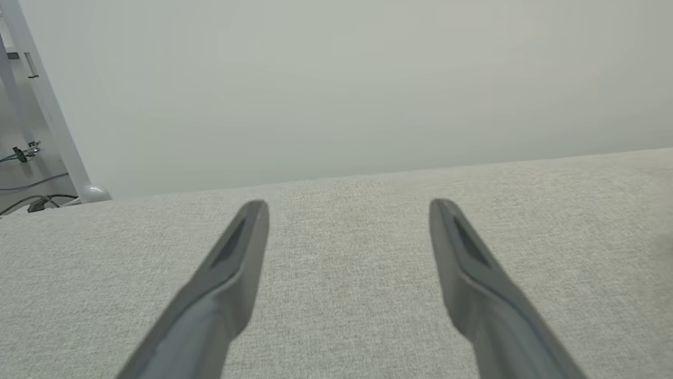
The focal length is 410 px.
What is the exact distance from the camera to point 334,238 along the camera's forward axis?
12.03 inches

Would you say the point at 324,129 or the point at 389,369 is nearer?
the point at 389,369

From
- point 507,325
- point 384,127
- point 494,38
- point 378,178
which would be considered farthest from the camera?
point 384,127

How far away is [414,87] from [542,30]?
0.181 metres

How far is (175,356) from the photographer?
6.3cm

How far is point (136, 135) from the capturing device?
60.1cm

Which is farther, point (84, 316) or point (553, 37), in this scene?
point (553, 37)

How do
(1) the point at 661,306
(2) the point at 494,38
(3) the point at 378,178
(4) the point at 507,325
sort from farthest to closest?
(2) the point at 494,38, (3) the point at 378,178, (1) the point at 661,306, (4) the point at 507,325

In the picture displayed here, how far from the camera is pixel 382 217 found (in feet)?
1.070

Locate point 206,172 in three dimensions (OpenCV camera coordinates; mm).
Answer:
(-204, -27, 638)

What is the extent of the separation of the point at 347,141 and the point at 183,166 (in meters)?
0.259

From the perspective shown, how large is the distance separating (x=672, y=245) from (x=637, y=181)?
10.4 centimetres

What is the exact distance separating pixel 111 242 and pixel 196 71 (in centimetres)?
30.6

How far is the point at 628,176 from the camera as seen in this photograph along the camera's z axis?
370mm

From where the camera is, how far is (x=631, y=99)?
0.596 meters

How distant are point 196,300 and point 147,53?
1.815ft

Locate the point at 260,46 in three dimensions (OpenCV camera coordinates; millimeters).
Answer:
(-100, -190, 534)

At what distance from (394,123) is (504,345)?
551 millimetres

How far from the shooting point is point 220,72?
1.808ft

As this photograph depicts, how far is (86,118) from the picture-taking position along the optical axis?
583 millimetres

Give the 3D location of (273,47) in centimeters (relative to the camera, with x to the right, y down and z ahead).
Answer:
(-8.3, -18.9, 53.6)

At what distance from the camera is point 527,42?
21.38 inches

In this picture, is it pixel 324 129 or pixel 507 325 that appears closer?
pixel 507 325
